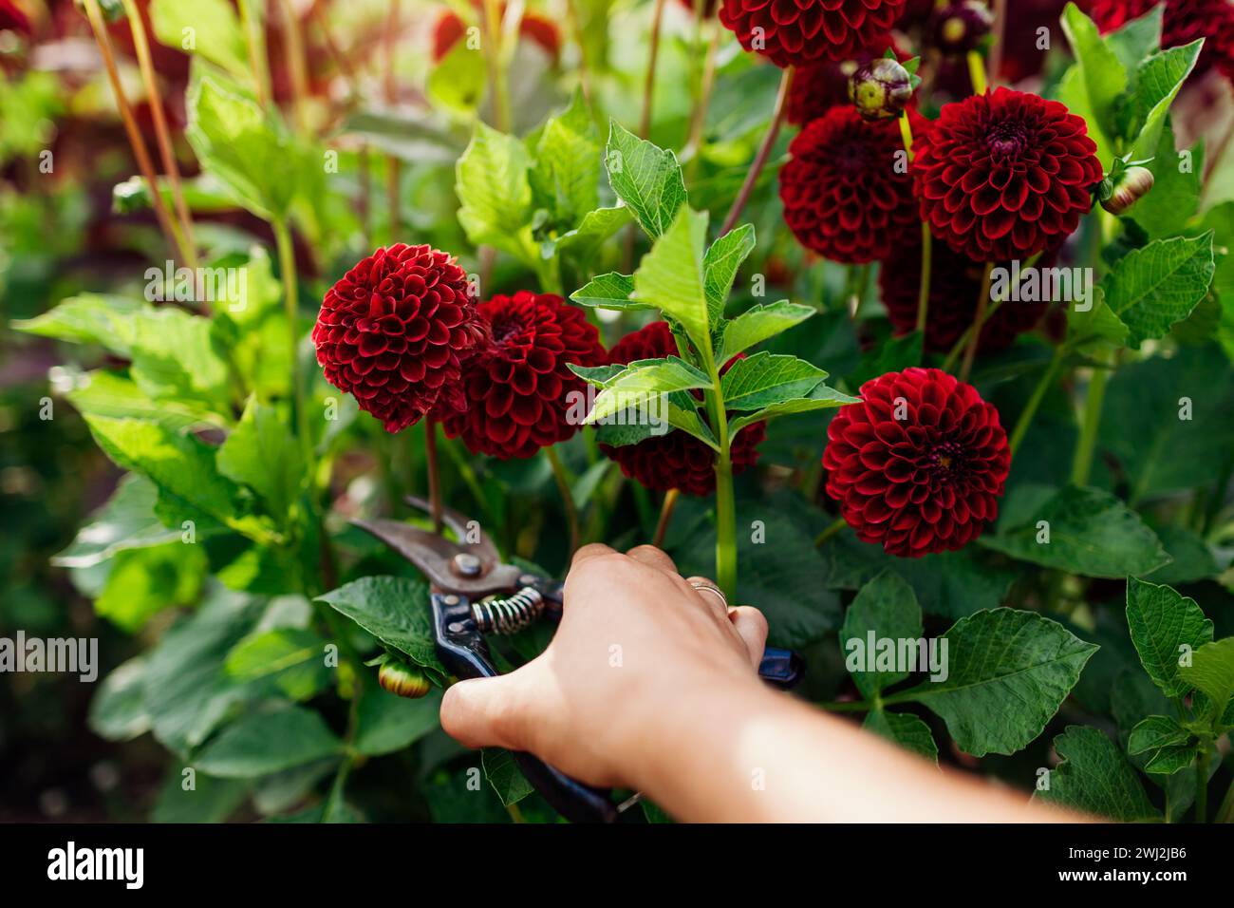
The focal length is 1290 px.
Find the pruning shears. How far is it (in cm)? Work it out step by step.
Location: (507, 611)
Edge pixels: (352, 521), (633, 800)
Size in the image = √((633 − 352)² + (800 − 521)²) = 396 px
True size ≈ 18.8 cm
Distance from the camera = focal length × true size ÷ size in the image = 1290 × 18.8 ÷ 396 = 61.2 cm
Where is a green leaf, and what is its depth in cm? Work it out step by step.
Location: (1002, 678)
Edge pixels: (943, 718), (1074, 633)
Size in the image = √((1074 − 943)² + (718 − 633)²) = 156 px
True size ≈ 7.3 cm
Distance from the camera = focal length × true size ÷ size in the image = 1290 × 7.3 ÷ 156 = 60.4 cm
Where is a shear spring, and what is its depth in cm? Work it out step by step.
Location: (509, 612)
Edge pixels: (476, 621), (543, 602)
Size in the image = √((543 − 476)² + (621 − 602)²) = 70 px
True size ≈ 3.3 cm
Distance from the camera = focal length × true size ÷ size in the image = 1290 × 3.3 ÷ 70 = 60.8 cm
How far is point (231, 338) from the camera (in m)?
0.768
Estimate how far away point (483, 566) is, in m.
0.648
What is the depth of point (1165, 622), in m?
0.601
